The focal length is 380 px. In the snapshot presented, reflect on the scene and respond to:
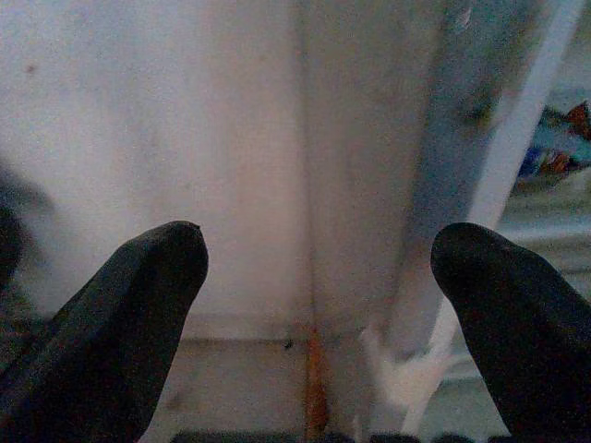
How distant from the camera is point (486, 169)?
0.109 meters

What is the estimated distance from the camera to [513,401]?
7.2 cm

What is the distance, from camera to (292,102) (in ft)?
1.689

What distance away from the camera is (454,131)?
11.1 cm

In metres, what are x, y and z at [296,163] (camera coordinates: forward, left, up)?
(0.579, 0.001, 0.089)

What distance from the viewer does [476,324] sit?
0.283 feet

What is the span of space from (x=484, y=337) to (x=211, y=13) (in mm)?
472

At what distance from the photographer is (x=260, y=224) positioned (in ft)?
2.163

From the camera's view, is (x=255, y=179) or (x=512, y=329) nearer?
(x=512, y=329)

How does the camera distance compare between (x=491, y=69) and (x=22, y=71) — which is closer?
(x=491, y=69)

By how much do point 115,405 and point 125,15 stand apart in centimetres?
50.3

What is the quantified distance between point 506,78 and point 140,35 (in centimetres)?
47.9

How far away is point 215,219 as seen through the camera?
2.135 feet

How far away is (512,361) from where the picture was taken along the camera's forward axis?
7.2 centimetres

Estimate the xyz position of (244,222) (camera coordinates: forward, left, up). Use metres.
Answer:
(0.657, 0.093, -0.002)

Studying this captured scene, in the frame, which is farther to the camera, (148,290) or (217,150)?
(217,150)

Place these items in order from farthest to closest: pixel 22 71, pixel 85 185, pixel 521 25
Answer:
pixel 85 185 → pixel 22 71 → pixel 521 25

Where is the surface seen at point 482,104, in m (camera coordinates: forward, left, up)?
(0.101, -0.050, 0.032)

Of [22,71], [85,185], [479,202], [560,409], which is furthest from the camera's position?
[85,185]

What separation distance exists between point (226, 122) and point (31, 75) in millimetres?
258

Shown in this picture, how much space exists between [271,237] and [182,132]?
9.49 inches

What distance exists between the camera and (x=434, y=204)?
123 millimetres

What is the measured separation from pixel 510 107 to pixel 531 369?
0.066 m
